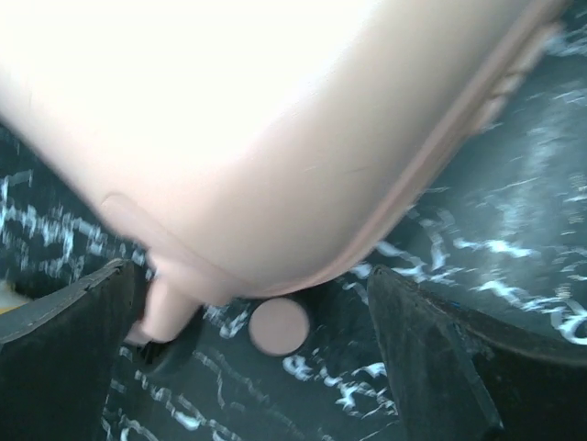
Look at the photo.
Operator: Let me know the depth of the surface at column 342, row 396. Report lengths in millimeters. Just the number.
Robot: 351
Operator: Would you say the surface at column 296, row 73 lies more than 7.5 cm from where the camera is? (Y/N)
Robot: Y
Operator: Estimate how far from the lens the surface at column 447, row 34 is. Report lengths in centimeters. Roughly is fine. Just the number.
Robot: 15
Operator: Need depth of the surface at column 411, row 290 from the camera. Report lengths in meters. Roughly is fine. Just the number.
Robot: 0.12
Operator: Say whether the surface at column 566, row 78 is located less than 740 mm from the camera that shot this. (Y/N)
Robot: Y
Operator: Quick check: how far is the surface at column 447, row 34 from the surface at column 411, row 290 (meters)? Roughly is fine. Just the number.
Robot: 0.10
